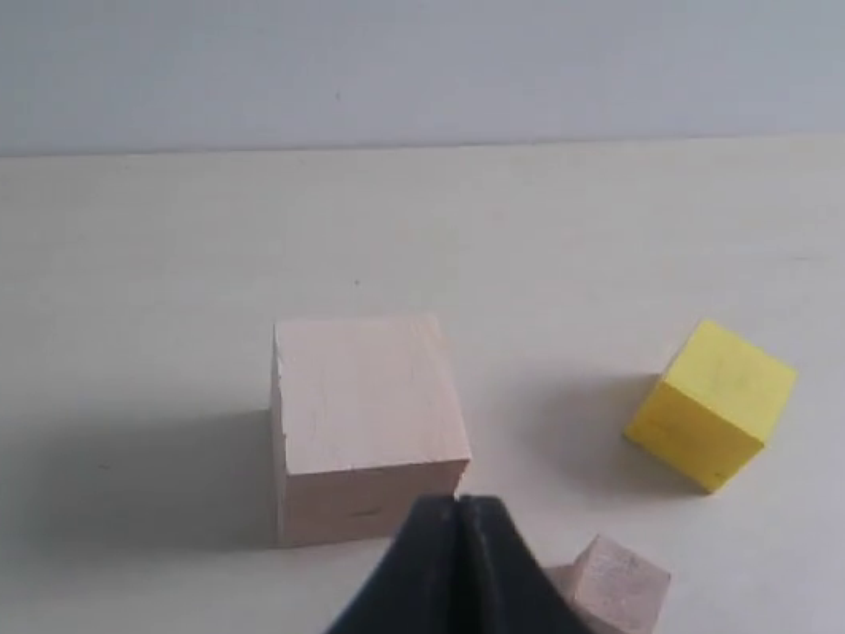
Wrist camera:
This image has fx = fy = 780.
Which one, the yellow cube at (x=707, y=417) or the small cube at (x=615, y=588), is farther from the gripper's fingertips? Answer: the yellow cube
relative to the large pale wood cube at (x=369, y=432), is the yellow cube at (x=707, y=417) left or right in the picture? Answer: right
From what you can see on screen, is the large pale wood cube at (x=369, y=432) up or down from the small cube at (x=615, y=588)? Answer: up
